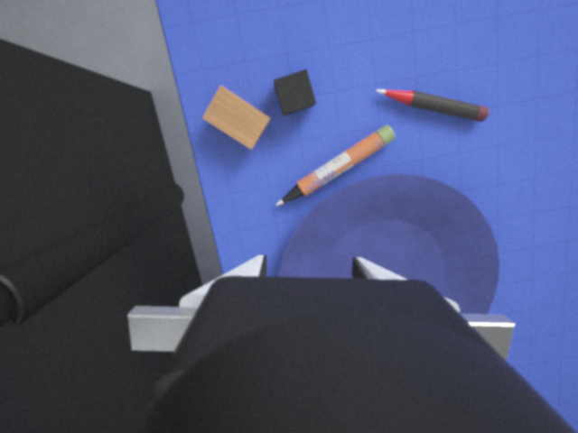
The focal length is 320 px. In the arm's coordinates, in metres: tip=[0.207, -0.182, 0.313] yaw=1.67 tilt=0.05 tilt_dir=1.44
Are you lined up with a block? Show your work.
Block: at (236, 117)
Going straight down, the gripper lands at: (289, 188)
Gap right in the image ~ -0.056 m
Gap up in the image ~ 0.076 m
Image right, in the arm's axes = (cos(yaw), sin(yaw)) = (cos(1.67), sin(1.67)) = (-0.099, 0.995)
Image up, in the arm's axes = (-sin(yaw), cos(yaw)) = (-0.995, -0.099)
Move = gap right * image right + gap up * image up = -0.056 * (-0.099, 0.995) + 0.076 * (-0.995, -0.099) = (-0.070, -0.063) m
Goal = tip + move = (0.207, -0.182) + (-0.070, -0.063) = (0.137, -0.245) m
Distance to move = sqrt((-0.070)**2 + (-0.063)**2) = 0.094 m
Lined up (within 0.02 m)? 0.094 >= 0.02, so no
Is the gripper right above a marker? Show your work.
Marker: at (340, 163)
Going straight down, the gripper lands at: (289, 188)
Gap right in the image ~ 0.054 m
Gap up in the image ~ 0.031 m
Image right, in the arm's axes = (cos(yaw), sin(yaw)) = (cos(1.67), sin(1.67)) = (-0.099, 0.995)
Image up, in the arm's axes = (-sin(yaw), cos(yaw)) = (-0.995, -0.099)
Move = gap right * image right + gap up * image up = 0.054 * (-0.099, 0.995) + 0.031 * (-0.995, -0.099) = (-0.036, 0.051) m
Goal = tip + move = (0.207, -0.182) + (-0.036, 0.051) = (0.171, -0.131) m
Distance to move = sqrt((-0.036)**2 + 0.051**2) = 0.062 m
Lined up (within 0.02 m)? 0.062 >= 0.02, so no
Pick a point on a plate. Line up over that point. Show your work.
Plate: at (401, 237)
Going straight down, the gripper lands at: (289, 188)
Gap right in the image ~ 0.136 m
Gap up in the image ~ -0.058 m
Image right, in the arm's axes = (cos(yaw), sin(yaw)) = (cos(1.67), sin(1.67)) = (-0.099, 0.995)
Image up, in the arm's axes = (-sin(yaw), cos(yaw)) = (-0.995, -0.099)
Move = gap right * image right + gap up * image up = 0.136 * (-0.099, 0.995) + (-0.058) * (-0.995, -0.099) = (0.044, 0.141) m
Goal = tip + move = (0.207, -0.182) + (0.044, 0.141) = (0.251, -0.041) m
Distance to move = sqrt(0.044**2 + 0.141**2) = 0.148 m
Lined up to begin with (within 0.02 m)? 0.148 >= 0.02, so no
